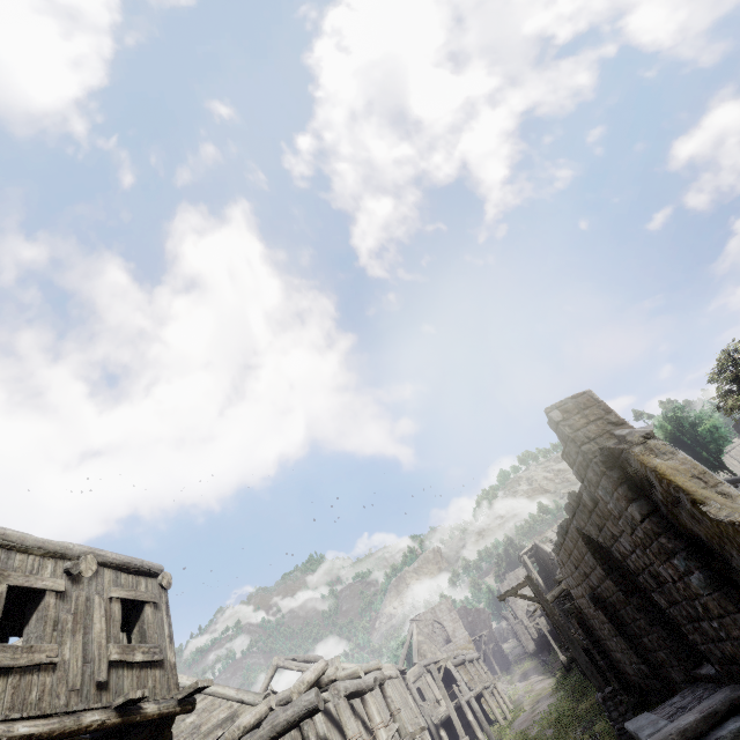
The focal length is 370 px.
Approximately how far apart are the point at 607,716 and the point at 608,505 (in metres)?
7.65

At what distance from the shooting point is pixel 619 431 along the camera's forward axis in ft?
26.1

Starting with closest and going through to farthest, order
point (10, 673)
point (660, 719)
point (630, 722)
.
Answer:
point (10, 673), point (660, 719), point (630, 722)

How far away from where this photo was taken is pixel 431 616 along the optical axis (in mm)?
47750

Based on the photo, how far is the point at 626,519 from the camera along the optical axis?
27.5 ft

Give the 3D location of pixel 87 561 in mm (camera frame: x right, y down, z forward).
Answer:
(-5993, 4057, 7844)

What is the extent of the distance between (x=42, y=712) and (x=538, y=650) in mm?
71711

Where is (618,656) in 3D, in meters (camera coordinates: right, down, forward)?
(10.30, 11.89, 15.37)

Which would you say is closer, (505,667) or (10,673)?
(10,673)

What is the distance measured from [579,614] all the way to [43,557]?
21.1m

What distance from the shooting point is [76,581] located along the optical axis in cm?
749

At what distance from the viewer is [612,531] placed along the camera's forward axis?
10.0 metres

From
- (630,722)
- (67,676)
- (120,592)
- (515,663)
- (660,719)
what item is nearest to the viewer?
(67,676)

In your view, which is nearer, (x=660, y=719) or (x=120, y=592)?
(x=120, y=592)

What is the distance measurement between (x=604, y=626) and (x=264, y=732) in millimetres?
12527

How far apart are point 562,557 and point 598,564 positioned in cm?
384

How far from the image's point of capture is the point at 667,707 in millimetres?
9656

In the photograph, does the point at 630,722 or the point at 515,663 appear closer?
the point at 630,722

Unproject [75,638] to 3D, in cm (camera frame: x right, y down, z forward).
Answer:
(-542, 496, 682)

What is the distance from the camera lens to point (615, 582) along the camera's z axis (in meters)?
11.8

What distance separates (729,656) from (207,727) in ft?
52.5

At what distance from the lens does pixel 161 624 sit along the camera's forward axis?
28.5ft

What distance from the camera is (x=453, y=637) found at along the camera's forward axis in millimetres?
45844
